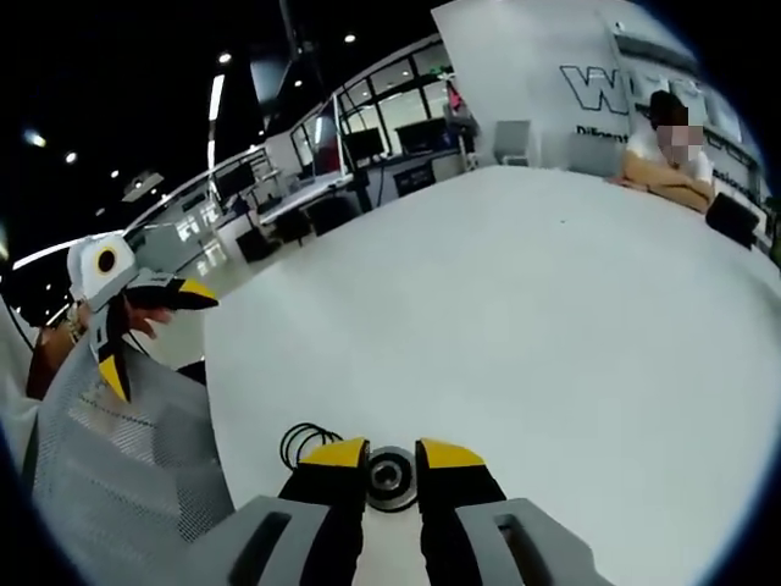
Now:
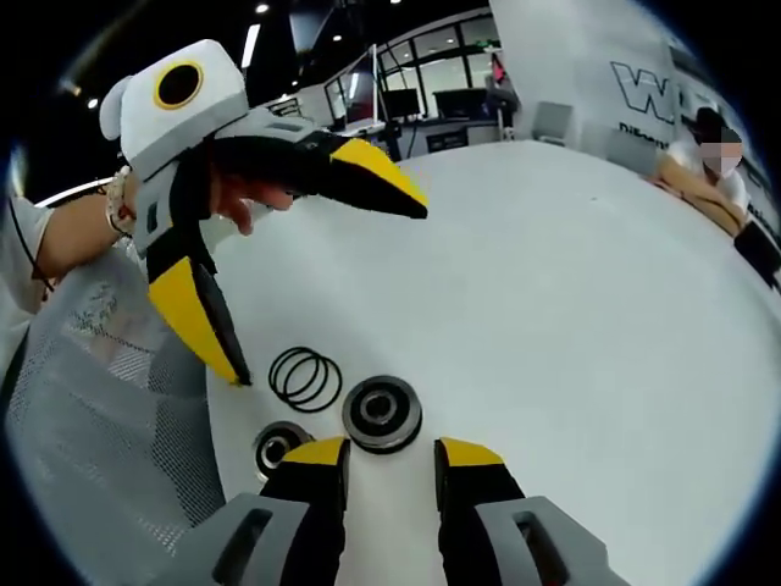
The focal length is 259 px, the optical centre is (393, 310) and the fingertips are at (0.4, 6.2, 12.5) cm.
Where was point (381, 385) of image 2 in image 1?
[387, 455]
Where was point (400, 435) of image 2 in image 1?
[406, 497]
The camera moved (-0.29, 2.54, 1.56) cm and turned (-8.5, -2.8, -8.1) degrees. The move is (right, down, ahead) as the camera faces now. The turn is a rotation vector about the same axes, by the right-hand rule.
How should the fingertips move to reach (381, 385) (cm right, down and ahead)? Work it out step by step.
Same point in image 1: (387, 455)
Lens distortion: too large to triangulate
Depth by eye ~ 13.8 cm
Right of the camera = (x - centre x) * depth / focal length = (381 - 393) * 13.8 / 259 = -0.6 cm
Down from the camera = (y - centre y) * depth / focal length = (385 - 310) * 13.8 / 259 = 4.0 cm
Offset = (right, down, depth) - fingertips = (-0.6, 4.0, 13.8) - (0.4, 6.2, 12.5) = (-1.0, -2.2, 1.3) cm
Between the fingers? no
